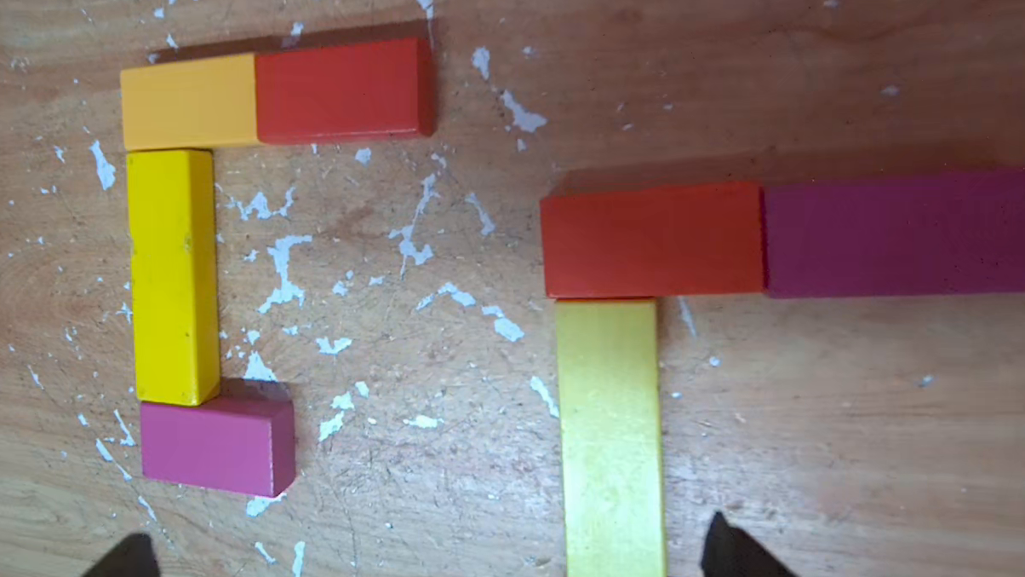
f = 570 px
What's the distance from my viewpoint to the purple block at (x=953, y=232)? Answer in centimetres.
14.1
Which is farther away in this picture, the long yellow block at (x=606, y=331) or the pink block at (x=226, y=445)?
pink block
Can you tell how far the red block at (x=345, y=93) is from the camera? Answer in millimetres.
190
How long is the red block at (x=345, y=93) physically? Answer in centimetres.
6.3
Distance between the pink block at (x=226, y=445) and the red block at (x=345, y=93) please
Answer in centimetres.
12.8
